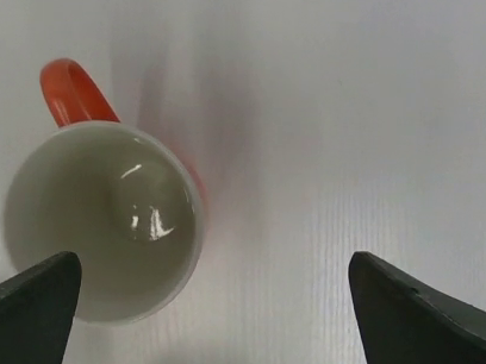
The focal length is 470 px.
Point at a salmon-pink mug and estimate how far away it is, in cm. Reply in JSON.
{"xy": [101, 193], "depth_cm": 26.2}
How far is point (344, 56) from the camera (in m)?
0.270
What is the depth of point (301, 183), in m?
0.277
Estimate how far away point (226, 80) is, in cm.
27.3
